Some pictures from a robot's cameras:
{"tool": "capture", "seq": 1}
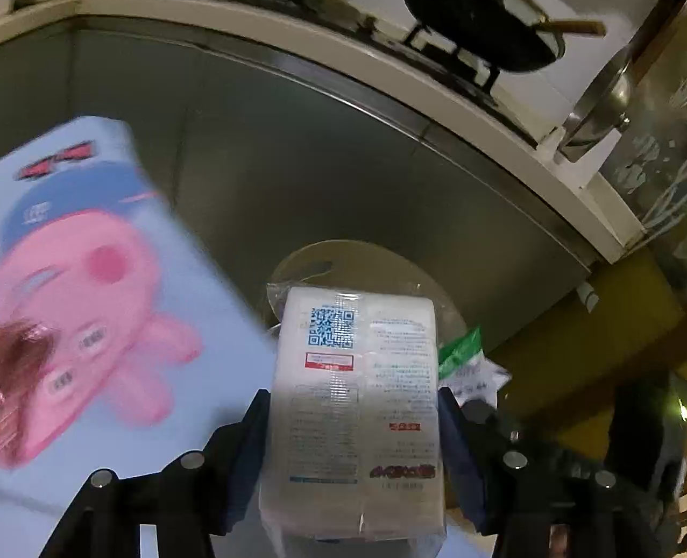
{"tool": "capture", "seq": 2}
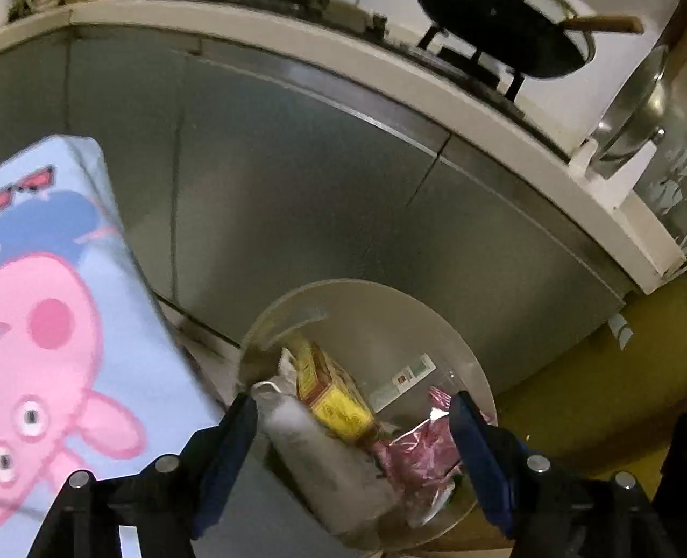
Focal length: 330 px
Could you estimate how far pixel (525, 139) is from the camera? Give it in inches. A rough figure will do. 12 in.
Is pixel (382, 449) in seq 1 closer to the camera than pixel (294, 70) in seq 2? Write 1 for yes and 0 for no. 1
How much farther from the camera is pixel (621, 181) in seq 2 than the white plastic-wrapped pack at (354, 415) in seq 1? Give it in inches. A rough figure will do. 11 in.
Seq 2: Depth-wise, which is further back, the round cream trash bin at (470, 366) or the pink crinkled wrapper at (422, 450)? The round cream trash bin.
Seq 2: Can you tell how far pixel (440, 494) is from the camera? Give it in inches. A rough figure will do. 7 in.
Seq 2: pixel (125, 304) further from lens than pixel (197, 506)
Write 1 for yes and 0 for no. 1
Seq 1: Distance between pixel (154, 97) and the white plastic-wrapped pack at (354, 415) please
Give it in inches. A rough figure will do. 25 in.
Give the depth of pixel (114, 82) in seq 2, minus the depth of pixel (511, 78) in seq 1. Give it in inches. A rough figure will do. -10 in.
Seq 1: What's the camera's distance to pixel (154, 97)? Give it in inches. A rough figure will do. 18 in.
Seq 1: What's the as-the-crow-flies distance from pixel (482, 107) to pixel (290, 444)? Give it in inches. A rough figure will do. 20 in.
